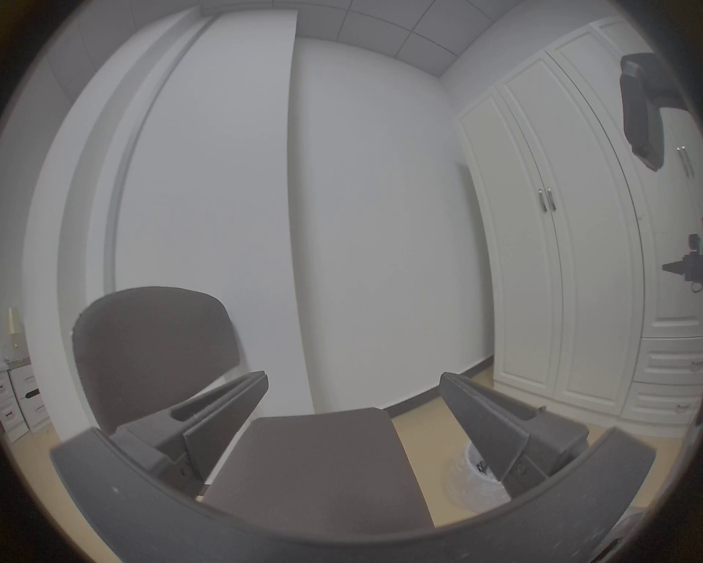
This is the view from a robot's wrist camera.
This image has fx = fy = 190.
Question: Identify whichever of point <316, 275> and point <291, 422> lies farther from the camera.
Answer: It's point <316, 275>.

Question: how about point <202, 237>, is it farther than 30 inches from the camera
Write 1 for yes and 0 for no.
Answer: 0

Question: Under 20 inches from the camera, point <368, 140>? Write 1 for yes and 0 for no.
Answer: 0

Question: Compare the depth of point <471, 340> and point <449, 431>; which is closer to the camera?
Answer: Point <449, 431>.

